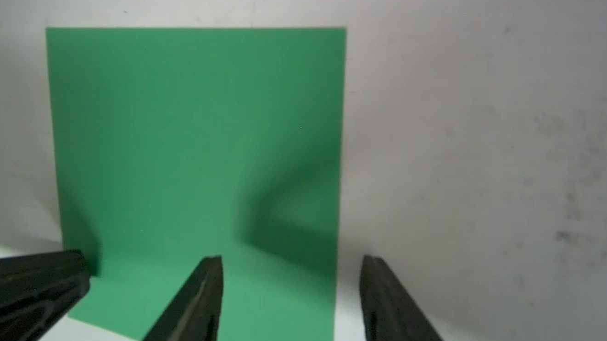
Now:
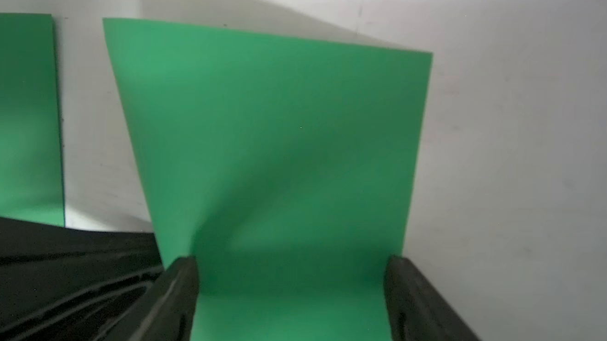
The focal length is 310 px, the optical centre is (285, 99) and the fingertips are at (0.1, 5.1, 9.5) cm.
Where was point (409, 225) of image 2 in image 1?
[341, 203]
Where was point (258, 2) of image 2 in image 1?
out of view
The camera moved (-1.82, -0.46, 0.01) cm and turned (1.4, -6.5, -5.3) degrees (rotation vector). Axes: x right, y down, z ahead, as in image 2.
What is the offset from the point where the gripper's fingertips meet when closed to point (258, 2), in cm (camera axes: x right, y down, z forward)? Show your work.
In image 1: out of view, so can't triangulate
Depth by eye ≈ 10.6 cm
Right of the camera ≈ -1.0 cm
Down from the camera ≈ -3.1 cm
Offset = (right, down, depth) - fingertips = (-1.0, -3.1, 10.6) - (0.1, 5.1, 9.5) = (-1.1, -8.2, 1.1) cm
Between the fingers? no
